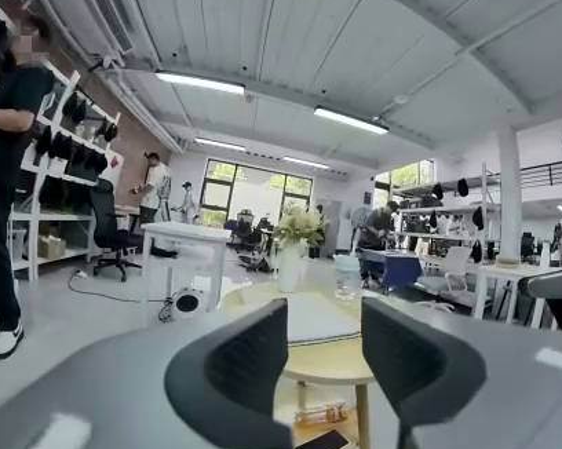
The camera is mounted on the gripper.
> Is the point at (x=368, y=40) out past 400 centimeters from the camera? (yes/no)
no
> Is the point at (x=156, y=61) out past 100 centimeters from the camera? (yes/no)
yes
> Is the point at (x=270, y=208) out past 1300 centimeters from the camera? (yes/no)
no
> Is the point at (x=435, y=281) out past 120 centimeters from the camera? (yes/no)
yes
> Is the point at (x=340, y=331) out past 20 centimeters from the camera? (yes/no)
yes
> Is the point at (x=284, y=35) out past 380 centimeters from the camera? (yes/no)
no
